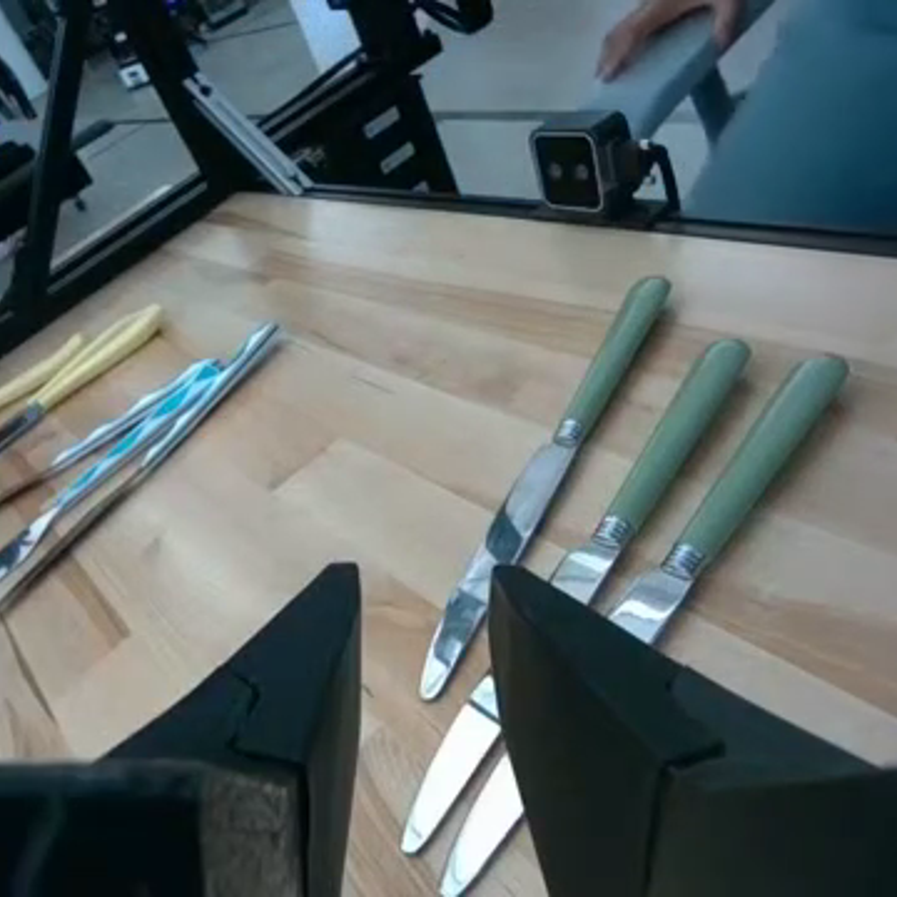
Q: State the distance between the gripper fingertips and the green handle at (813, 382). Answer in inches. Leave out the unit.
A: 9.0
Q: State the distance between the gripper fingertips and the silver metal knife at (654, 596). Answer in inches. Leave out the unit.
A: 6.5
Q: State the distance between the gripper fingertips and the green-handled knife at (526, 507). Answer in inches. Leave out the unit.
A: 7.8
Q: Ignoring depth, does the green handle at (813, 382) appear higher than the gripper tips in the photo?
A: yes
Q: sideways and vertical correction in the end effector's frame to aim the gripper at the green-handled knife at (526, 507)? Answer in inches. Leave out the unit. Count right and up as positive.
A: 2.1, -2.5
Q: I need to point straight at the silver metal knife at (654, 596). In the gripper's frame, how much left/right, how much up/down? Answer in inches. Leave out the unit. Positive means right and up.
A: 3.3, -2.8
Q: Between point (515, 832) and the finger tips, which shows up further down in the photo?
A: point (515, 832)
